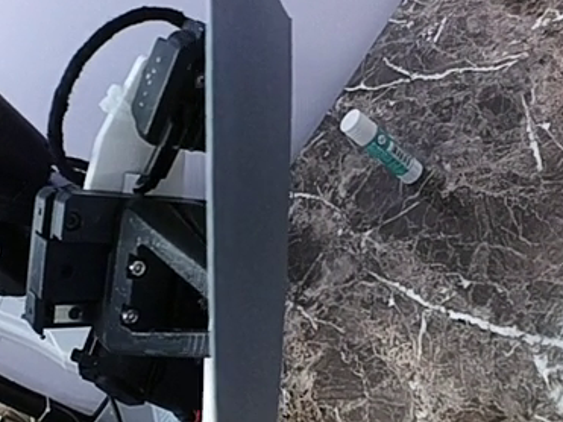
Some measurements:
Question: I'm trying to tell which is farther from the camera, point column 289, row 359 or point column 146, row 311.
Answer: point column 289, row 359

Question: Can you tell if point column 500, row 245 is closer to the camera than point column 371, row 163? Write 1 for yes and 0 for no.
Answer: 1

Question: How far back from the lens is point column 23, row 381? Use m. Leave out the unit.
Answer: 0.694

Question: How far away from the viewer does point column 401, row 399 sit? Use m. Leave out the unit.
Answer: 0.355

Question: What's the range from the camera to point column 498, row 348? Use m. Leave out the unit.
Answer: 0.315

